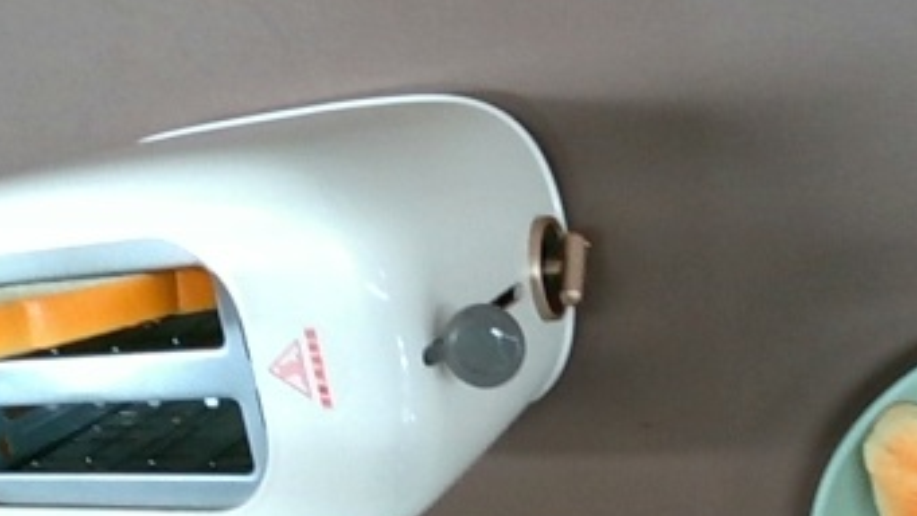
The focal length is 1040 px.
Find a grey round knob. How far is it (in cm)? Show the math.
Position in the image: (482, 345)
Opposite edges: (447, 326), (519, 362)
Apparent span = sqrt((519 - 447)^2 + (362 - 326)^2) = 80 px
Actual span: about 2.2 cm
Depth = focal length * actual span / apparent span = 1040 * 2.2 / 80 = 28.6 cm
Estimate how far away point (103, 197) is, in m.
0.306
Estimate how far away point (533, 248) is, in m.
0.370
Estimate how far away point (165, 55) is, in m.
0.463
